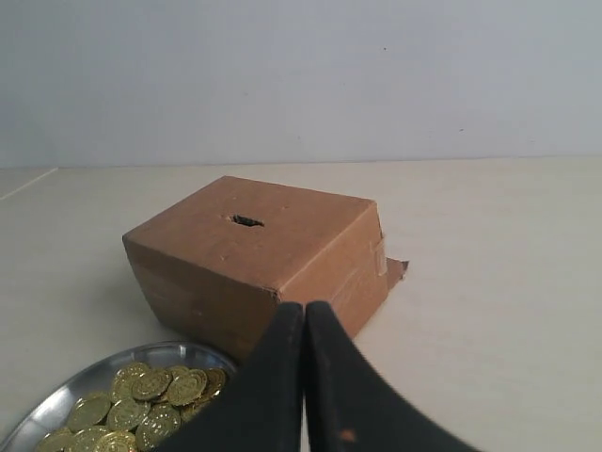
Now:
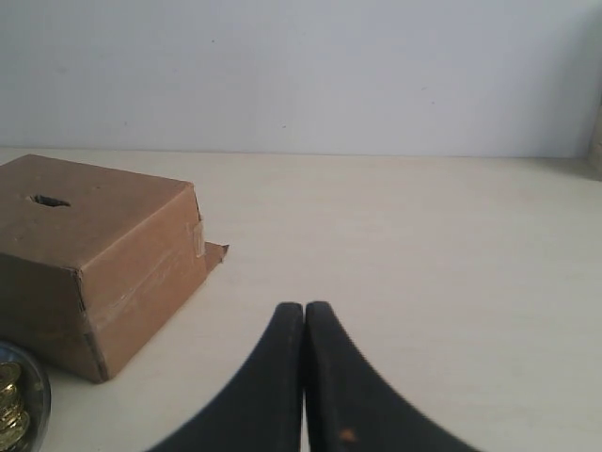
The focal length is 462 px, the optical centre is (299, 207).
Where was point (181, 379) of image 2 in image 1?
hidden
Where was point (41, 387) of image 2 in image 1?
hidden
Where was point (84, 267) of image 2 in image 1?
[282, 289]
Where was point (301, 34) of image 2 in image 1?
[481, 29]
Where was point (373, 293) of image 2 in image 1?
[589, 325]
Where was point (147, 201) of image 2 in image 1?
[332, 220]
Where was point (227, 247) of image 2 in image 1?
[406, 263]
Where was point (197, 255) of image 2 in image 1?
[379, 274]
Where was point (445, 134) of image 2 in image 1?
out of view
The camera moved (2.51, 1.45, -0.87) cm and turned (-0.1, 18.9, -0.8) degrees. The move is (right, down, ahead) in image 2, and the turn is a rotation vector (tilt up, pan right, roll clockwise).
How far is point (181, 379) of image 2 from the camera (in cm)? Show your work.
Same point in image 1: hidden, so can't triangulate
Depth by eye ≈ 34.7 cm
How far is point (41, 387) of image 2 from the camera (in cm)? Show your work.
Same point in image 1: hidden, so can't triangulate
Depth by eye ≈ 32.9 cm
